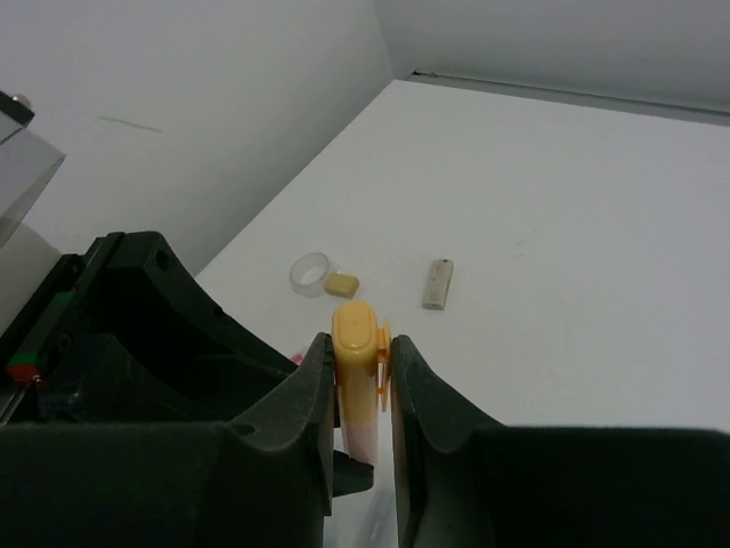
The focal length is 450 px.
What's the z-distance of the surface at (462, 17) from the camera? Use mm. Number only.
653
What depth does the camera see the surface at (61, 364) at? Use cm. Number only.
11.6
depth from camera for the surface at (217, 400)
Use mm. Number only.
175
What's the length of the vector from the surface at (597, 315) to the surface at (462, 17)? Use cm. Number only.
49.9
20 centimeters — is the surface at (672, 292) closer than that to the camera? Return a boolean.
False
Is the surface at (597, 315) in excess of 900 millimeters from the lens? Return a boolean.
False
